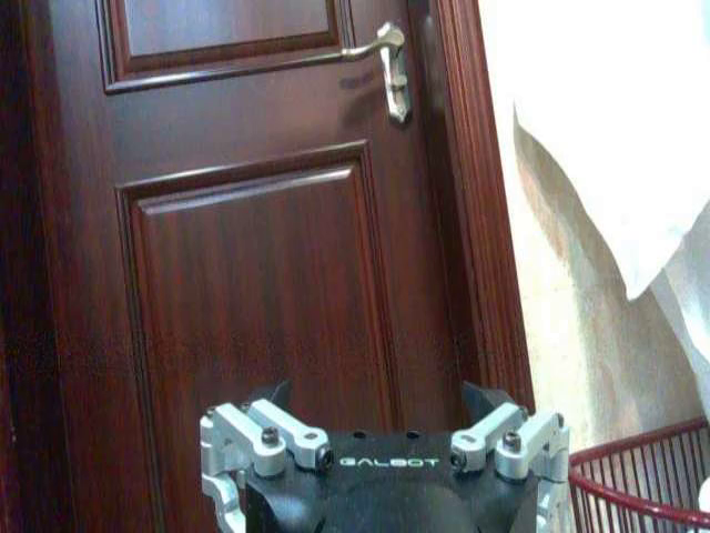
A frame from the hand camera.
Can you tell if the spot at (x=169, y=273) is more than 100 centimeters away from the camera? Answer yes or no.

no

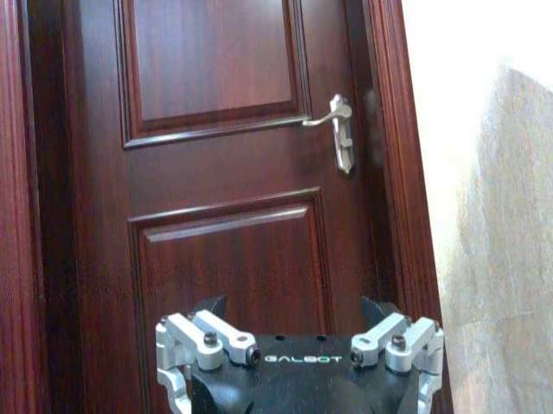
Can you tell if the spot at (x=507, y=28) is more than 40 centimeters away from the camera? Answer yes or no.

yes

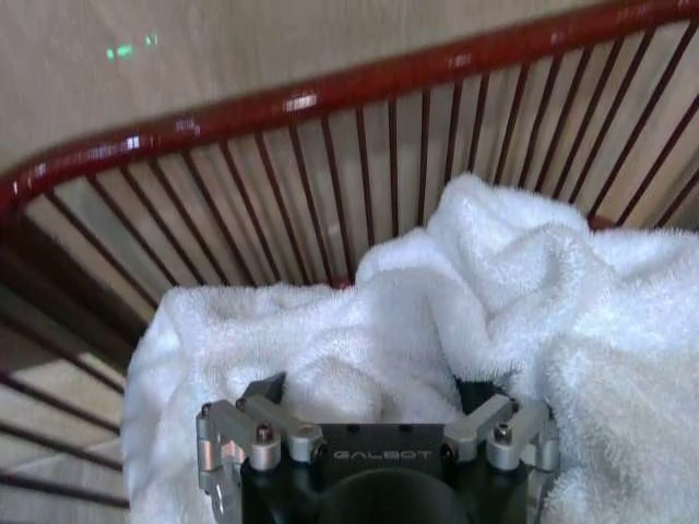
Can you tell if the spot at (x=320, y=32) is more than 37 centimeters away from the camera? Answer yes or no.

no

